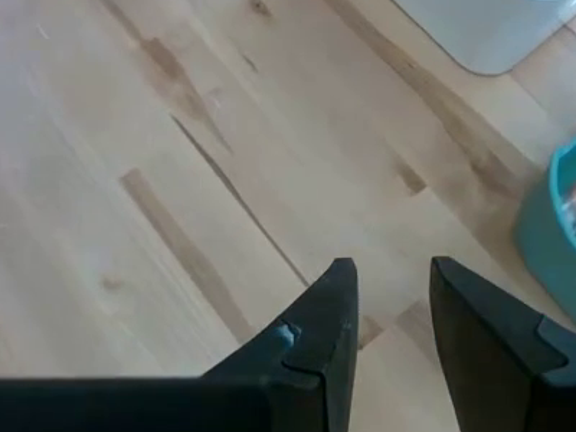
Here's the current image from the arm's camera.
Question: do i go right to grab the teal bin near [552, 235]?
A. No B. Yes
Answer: B

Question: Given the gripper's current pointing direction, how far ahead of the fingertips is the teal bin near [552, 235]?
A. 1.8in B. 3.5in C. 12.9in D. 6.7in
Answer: B

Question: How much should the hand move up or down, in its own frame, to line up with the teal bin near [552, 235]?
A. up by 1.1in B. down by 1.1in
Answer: B

